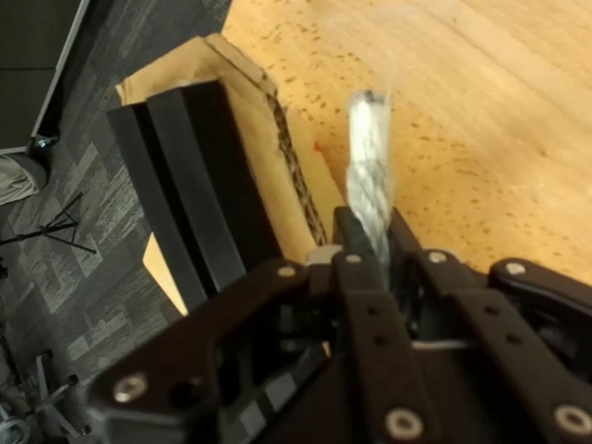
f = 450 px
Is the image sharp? No, it is somewhat blurry, especially around the gripper and the whitish object it holds.
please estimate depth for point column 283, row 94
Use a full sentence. In this image, the depth of point column 283, row 94 is roughly 269 mm.
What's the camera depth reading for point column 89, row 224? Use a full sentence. From the lens, point column 89, row 224 is about 2156 mm away.
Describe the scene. A black gripper holds a whitish, twisted, rope-like object over a light wooden surface with dark specks. Beside it are a piece of cardboard and a long black grooved object at the edge of the surface. Below, a dark patterned carpet is visible with black stand legs on it.
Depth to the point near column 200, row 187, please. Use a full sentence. Looking through the camera, the point near column 200, row 187 is about 173 mm away.
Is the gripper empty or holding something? Holding something
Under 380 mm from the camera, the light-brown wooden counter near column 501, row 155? Yep
